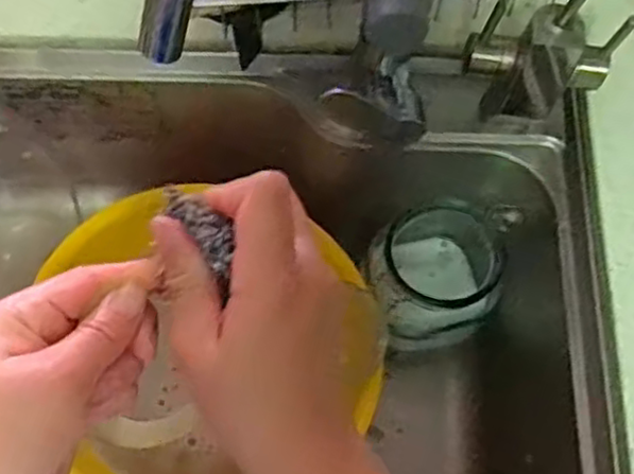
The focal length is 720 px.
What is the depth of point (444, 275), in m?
0.593
